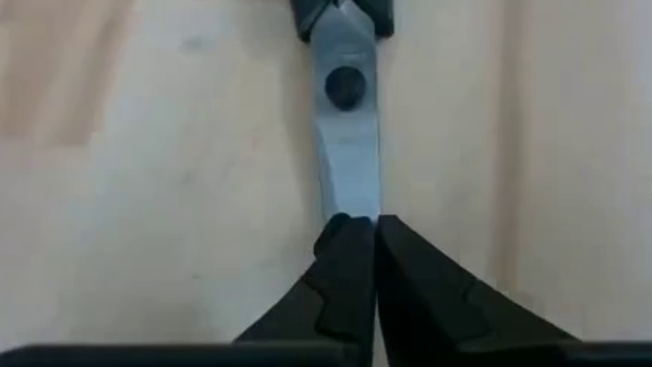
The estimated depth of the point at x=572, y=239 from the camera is 10.5cm.
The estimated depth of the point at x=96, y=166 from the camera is 11.6cm.
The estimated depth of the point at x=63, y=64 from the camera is 12.3cm.
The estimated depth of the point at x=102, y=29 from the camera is 12.4cm.
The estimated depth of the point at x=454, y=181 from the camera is 10.9cm.
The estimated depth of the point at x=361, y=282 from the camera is 7.5cm.
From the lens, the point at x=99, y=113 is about 11.9cm away.
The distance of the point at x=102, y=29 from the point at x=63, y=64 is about 1.3cm.
